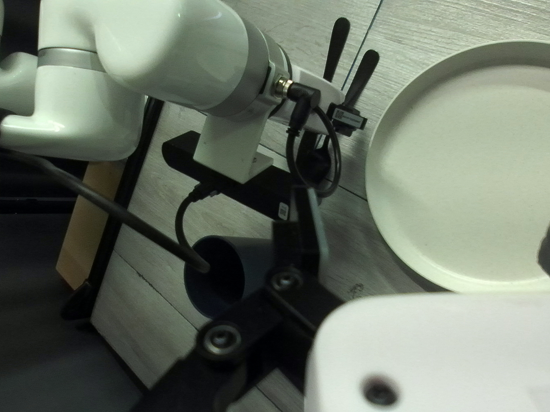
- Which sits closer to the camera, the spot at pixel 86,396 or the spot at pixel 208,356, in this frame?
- Of the spot at pixel 86,396 and the spot at pixel 208,356, the shallower in depth is the spot at pixel 208,356.
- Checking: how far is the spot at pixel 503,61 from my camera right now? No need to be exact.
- The depth of the spot at pixel 503,61 is 16 inches.
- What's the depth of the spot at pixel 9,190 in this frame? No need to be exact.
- The range from the camera to the spot at pixel 9,190 is 41 inches.
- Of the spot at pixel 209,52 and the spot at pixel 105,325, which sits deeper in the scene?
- Looking at the spot at pixel 209,52 and the spot at pixel 105,325, the one further back is the spot at pixel 105,325.
